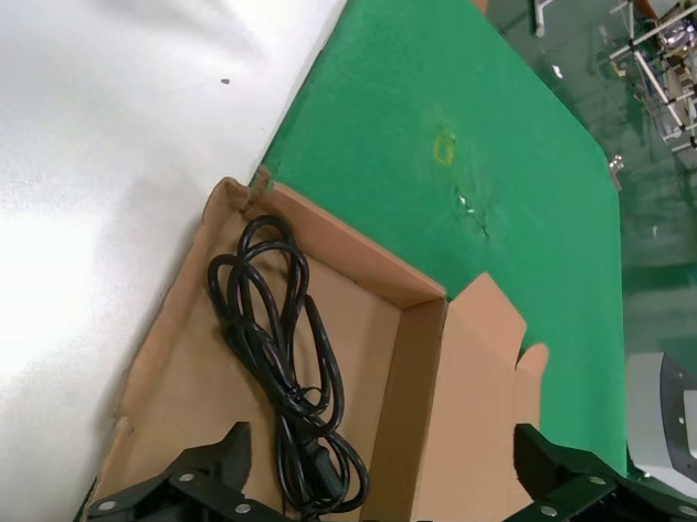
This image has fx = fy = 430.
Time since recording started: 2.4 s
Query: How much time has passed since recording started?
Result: 2.4 s
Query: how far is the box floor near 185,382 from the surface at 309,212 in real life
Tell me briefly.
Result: About 13.9 cm apart.
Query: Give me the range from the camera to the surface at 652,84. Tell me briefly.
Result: Looks like 401.0 cm.
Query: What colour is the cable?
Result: The cable is black.
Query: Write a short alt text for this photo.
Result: A coiled cable lies in an open cardboard box, with black gripper fingers at the bottom of the view.
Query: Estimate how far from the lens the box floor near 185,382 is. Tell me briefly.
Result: 27.6 cm.
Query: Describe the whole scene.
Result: An open brown box holding a bundled black cable sits between a pale, shiny surface on the left and a green surface on the right. Two dark gripper fingers reach in from the bottom edge. Part of the floor and some metal framing can be seen at the top right.
